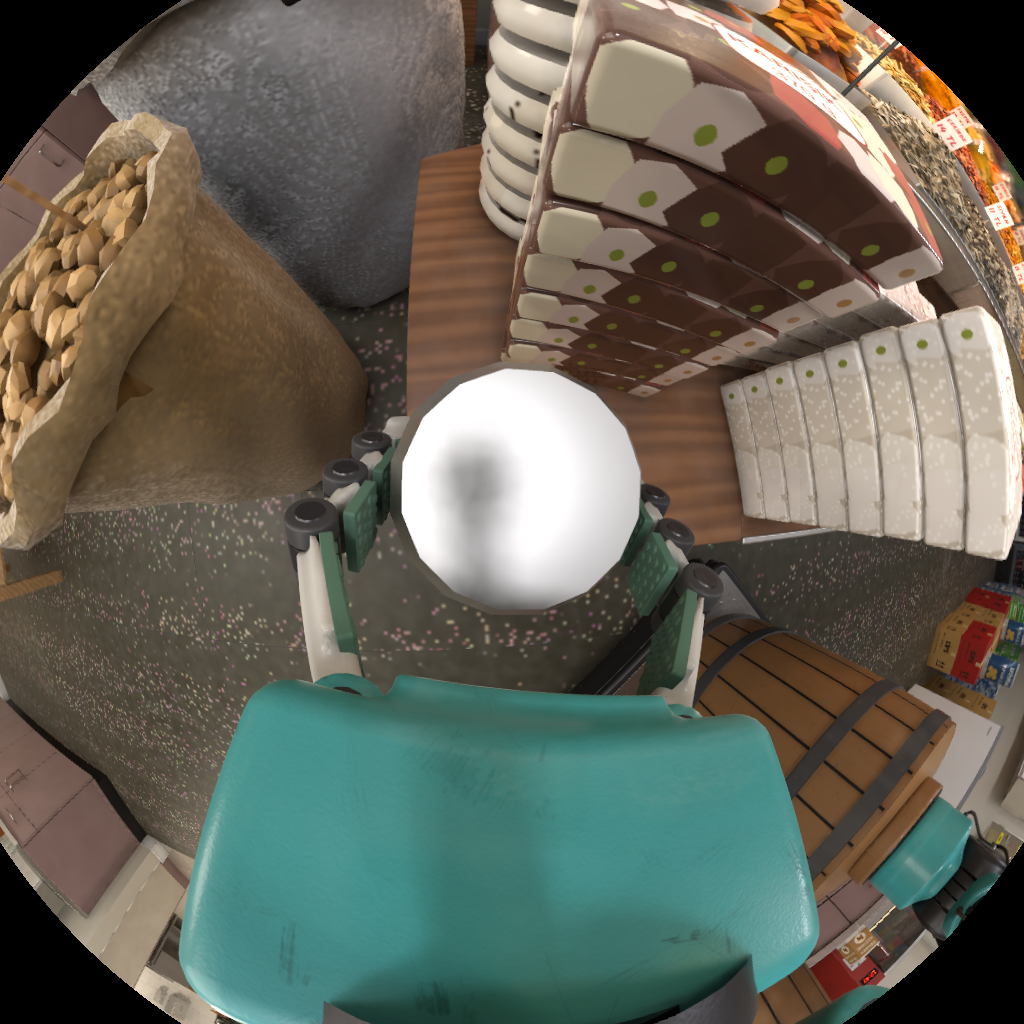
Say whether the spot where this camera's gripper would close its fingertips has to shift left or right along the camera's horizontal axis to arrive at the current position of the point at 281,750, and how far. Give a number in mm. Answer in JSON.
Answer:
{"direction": "left", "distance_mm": 26}

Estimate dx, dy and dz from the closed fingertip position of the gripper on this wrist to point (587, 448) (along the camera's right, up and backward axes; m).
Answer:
(0.022, 0.003, 0.043)

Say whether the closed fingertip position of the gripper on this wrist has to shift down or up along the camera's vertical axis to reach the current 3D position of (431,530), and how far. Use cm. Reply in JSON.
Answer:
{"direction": "down", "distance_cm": 2.1}

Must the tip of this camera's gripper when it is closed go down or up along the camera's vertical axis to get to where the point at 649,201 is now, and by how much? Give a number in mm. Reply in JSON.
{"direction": "up", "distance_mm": 100}

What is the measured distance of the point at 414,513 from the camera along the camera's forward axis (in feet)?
0.335

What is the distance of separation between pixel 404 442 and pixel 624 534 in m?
0.073

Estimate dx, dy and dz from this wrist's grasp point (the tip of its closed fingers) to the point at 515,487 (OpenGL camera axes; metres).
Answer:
(0.001, -0.009, 0.045)

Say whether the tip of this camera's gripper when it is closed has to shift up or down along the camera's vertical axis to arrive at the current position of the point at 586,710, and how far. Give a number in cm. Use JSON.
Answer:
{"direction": "down", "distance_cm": 4.5}

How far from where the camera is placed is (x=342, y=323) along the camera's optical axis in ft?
2.425

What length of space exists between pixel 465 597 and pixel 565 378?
0.073m

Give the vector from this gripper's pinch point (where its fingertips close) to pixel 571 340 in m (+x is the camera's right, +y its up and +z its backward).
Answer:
(0.044, 0.111, -0.100)

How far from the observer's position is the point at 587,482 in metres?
0.106

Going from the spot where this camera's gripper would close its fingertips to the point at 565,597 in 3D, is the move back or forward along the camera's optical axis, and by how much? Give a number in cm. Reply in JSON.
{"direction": "back", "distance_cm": 4.0}

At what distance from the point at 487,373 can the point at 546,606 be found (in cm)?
7.3

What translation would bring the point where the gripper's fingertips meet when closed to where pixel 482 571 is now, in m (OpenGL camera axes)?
(-0.009, -0.033, 0.043)

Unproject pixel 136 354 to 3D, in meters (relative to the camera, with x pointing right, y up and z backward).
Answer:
(-0.268, 0.113, -0.145)

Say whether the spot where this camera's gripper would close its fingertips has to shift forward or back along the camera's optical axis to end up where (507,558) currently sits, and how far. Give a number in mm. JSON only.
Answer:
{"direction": "back", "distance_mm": 43}

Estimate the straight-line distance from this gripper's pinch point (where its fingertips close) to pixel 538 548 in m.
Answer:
0.050

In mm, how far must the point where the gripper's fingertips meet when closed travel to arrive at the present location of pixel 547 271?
112

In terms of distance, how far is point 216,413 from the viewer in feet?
0.891
